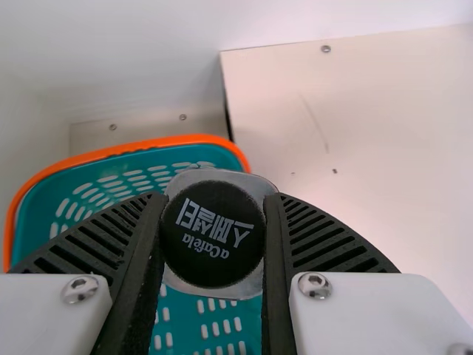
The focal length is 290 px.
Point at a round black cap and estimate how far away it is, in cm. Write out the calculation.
Pixel: (212, 223)
Endpoints: (212, 180), (212, 287)
Apparent span = 287 - 180 = 107 px
Physical span ≈ 3.8 cm
Distance from the camera = focal length · physical span / apparent span = 290 · 3.8 / 107 = 10.3 cm
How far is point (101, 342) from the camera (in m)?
0.06
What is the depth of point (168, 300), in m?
0.47
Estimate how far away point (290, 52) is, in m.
0.46
